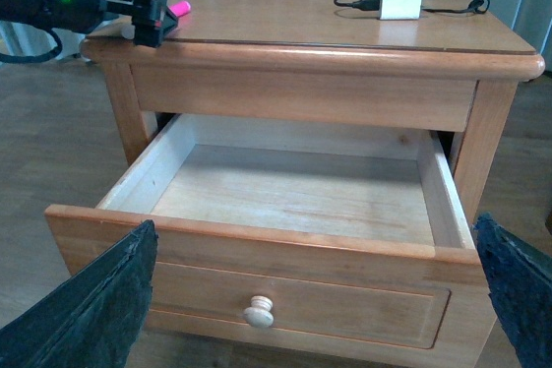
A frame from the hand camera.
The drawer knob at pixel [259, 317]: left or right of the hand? left
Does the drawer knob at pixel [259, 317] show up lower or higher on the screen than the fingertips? lower
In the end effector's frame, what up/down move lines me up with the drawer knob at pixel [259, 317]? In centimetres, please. down 20.9 cm
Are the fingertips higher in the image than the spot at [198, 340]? yes
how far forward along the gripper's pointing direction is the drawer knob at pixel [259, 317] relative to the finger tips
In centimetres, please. around 12.5 cm
